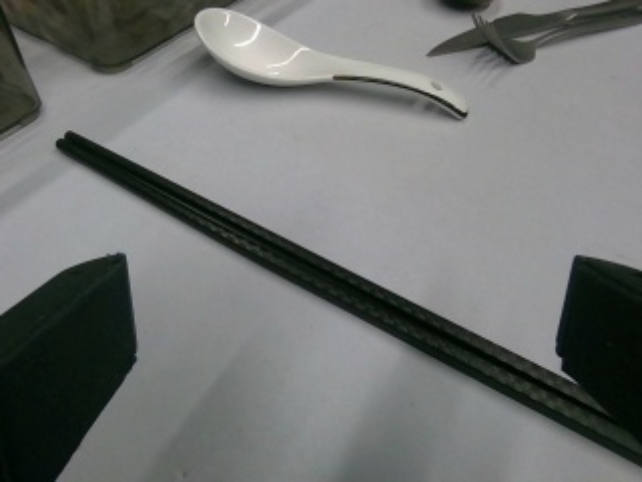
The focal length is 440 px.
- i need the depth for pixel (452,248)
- 17 cm
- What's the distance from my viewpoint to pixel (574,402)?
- 13 cm
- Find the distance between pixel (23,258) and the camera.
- 14 cm
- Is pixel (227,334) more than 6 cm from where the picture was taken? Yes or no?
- yes
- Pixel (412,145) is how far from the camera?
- 20 cm
